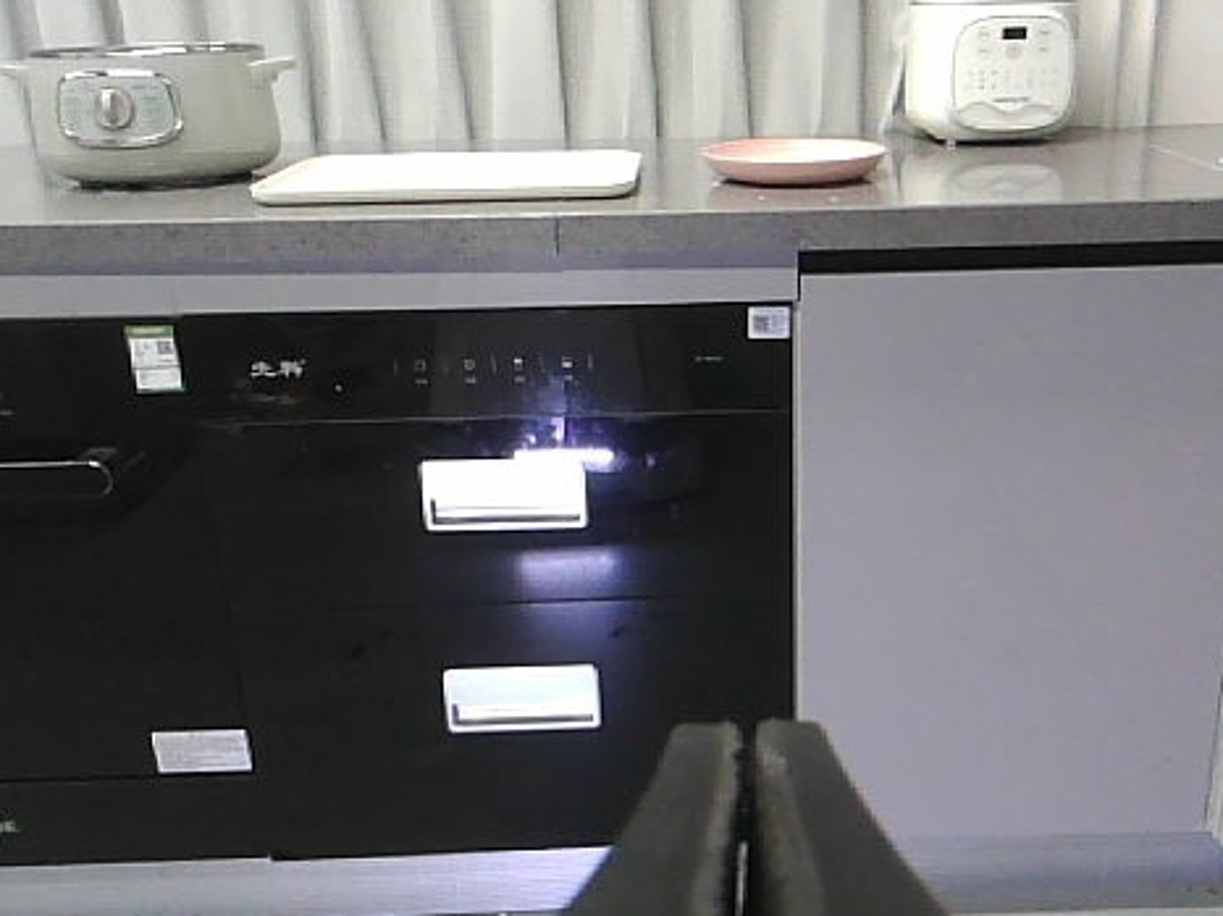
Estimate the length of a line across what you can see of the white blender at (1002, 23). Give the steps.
Actual span ~ 20.0 cm
Edges: (909, 23), (1074, 23)
Span in pixels = 1074 - 909 = 165 px
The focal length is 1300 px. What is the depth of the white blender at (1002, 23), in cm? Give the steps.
Depth = focal length * actual span / span in pixels = 1300 * 20.0 / 165 = 157.6 cm
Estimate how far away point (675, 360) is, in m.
1.26
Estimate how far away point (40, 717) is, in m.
1.38
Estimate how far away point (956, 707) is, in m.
1.42
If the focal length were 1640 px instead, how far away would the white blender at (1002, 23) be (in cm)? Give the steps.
Depth = focal length * actual span / span in pixels = 1640 * 20.0 / 165 = 198.8 cm
